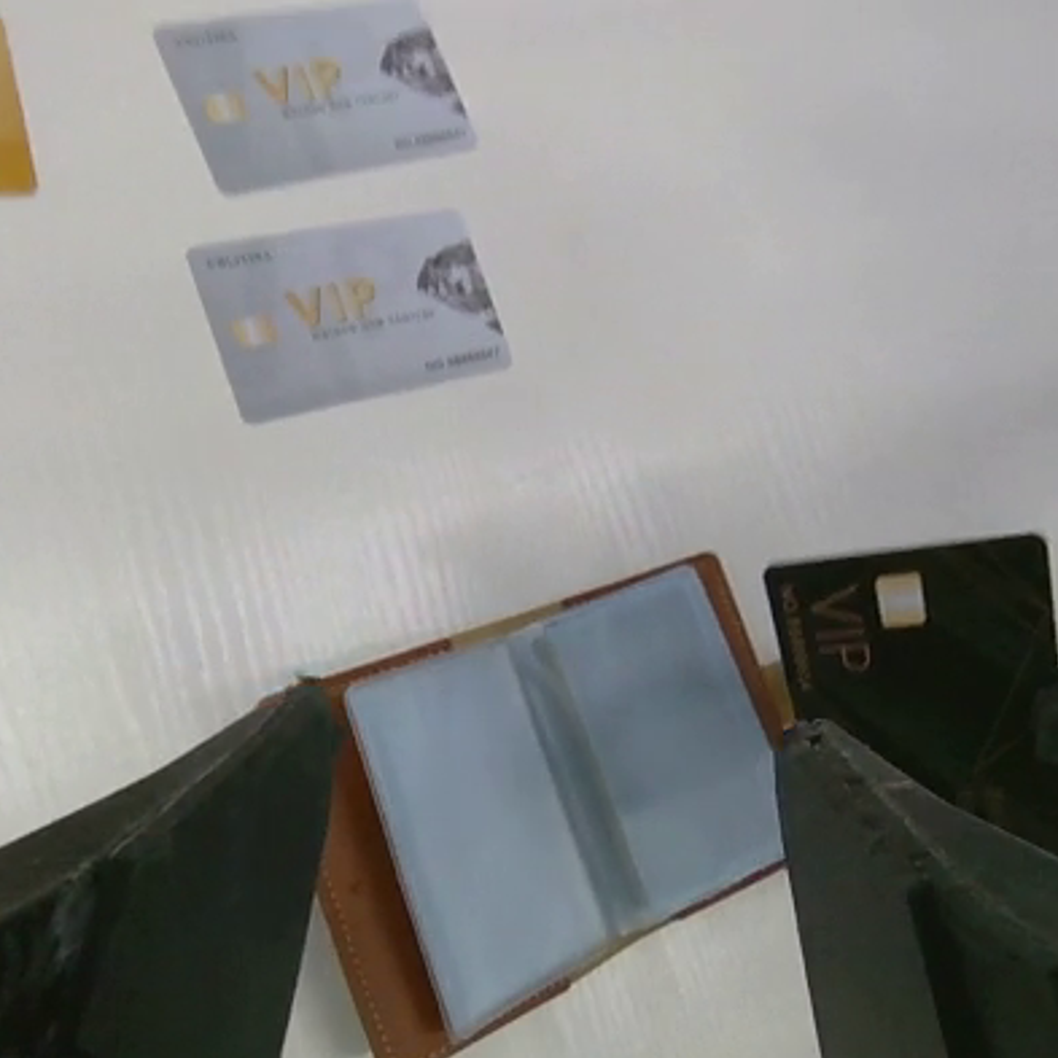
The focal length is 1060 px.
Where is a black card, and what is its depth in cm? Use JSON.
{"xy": [922, 652], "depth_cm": 20.6}
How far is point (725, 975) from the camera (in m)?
0.326
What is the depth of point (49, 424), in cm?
27.7
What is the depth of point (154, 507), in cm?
28.4
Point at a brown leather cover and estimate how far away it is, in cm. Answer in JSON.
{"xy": [364, 908], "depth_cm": 26.5}
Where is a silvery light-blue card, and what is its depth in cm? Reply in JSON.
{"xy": [324, 90], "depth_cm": 32.3}
